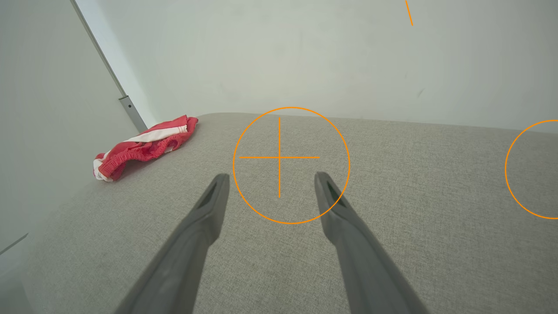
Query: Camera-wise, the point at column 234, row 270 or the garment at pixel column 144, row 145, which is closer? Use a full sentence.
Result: When the point at column 234, row 270 and the garment at pixel column 144, row 145 are compared by distance to the camera, the closer is the point at column 234, row 270.
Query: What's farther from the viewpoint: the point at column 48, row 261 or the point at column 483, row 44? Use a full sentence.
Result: Out of the point at column 48, row 261 and the point at column 483, row 44, the one further from the camera is the point at column 483, row 44.
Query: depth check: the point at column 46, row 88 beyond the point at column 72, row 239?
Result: Yes.
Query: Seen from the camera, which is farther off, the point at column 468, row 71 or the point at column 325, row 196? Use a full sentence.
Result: In terms of distance to the camera, between the point at column 468, row 71 and the point at column 325, row 196 the larger belongs to the point at column 468, row 71.
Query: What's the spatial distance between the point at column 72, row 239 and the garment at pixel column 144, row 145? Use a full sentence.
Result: The distance separating the point at column 72, row 239 and the garment at pixel column 144, row 145 is roughly 18.8 cm.
